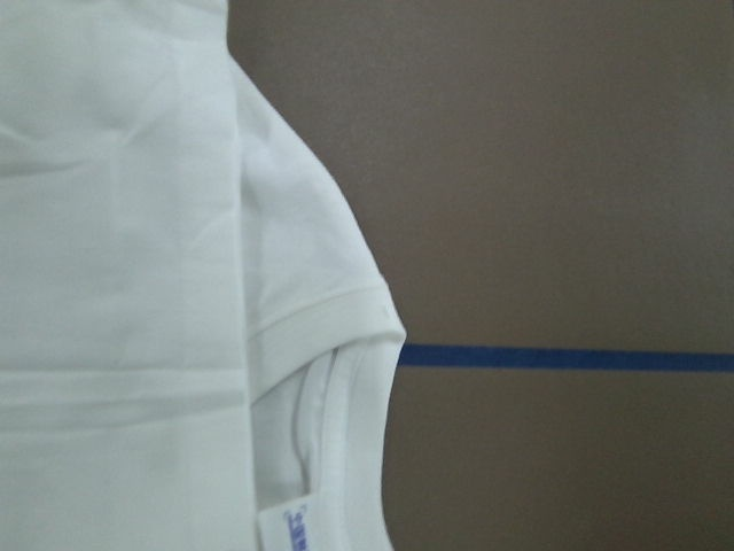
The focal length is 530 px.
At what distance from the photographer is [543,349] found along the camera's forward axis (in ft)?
0.834

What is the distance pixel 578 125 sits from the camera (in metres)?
0.290

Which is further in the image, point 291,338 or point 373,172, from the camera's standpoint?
point 373,172

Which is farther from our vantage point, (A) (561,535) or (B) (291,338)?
(A) (561,535)

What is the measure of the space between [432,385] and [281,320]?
7.3cm

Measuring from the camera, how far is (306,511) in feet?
0.651

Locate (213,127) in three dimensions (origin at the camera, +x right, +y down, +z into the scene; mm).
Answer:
(-63, -59, 216)

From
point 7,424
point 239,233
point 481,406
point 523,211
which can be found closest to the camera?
point 7,424

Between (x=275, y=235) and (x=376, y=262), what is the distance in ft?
0.151

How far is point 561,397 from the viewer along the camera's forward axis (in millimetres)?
253

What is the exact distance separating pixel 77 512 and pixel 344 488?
0.305ft

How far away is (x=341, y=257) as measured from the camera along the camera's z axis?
0.730ft

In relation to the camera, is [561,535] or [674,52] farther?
[674,52]

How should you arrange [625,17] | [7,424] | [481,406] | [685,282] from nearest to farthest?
1. [7,424]
2. [481,406]
3. [685,282]
4. [625,17]

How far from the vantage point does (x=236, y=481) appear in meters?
0.192

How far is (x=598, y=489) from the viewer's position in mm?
250

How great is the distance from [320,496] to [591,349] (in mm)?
150

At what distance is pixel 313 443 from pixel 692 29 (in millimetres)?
344

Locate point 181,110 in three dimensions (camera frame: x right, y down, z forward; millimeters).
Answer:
(-75, -65, 212)

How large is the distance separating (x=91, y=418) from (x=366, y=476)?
0.104 meters

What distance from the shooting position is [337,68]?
248 mm

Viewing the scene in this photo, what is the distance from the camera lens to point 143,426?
0.615 ft

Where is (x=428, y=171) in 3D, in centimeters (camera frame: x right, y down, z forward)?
(2.9, -4.9, 25.3)
